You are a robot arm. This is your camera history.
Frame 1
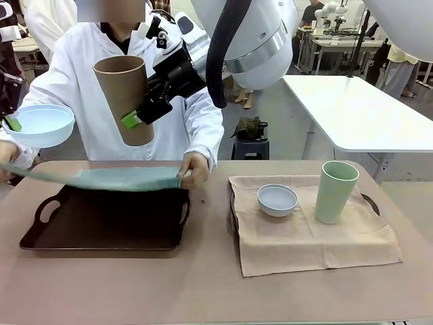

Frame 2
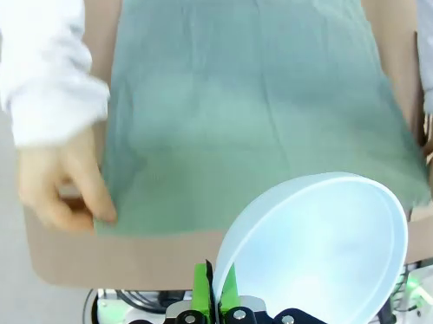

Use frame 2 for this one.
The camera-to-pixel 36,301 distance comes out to 129.8 centimetres.
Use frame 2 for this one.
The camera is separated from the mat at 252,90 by 46.3 centimetres.
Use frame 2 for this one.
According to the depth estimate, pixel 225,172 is 45.5 centimetres from the camera.
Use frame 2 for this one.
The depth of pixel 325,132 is 47.6 centimetres.
